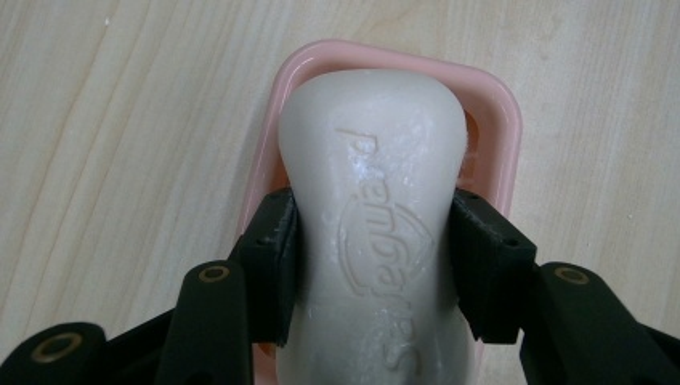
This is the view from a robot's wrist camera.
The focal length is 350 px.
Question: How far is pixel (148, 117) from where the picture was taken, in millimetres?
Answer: 150

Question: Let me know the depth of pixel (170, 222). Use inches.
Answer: 5.8

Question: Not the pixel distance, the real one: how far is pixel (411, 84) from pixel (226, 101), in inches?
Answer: 3.8

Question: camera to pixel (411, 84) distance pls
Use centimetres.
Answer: 8.0

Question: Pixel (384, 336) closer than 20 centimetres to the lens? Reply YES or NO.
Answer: YES

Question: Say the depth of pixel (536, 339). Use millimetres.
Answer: 64

